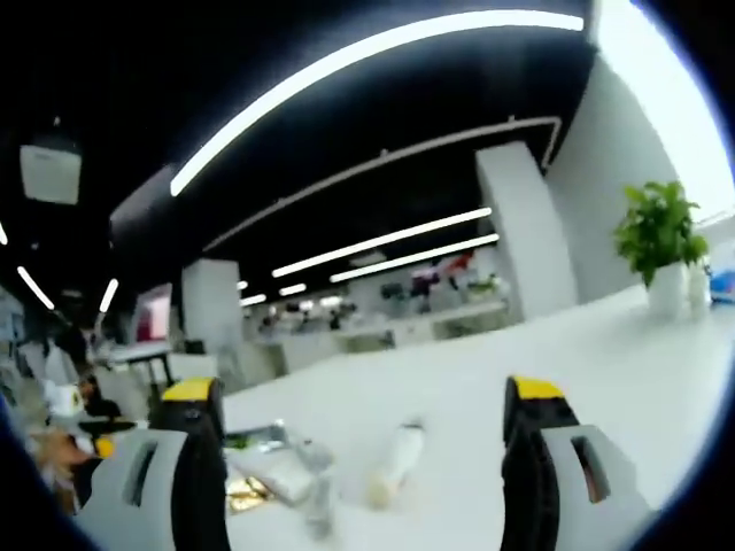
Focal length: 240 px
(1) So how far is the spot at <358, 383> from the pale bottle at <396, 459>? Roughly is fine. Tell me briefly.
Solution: They're about 48 cm apart.
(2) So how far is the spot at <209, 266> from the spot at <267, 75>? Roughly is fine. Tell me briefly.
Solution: They're about 404 cm apart.
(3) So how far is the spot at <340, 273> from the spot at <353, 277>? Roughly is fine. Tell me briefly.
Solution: They're about 29 cm apart.
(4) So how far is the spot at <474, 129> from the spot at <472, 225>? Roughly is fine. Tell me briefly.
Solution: They're about 273 cm apart.
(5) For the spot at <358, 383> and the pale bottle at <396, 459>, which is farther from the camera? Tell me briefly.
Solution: The spot at <358, 383> is deeper.
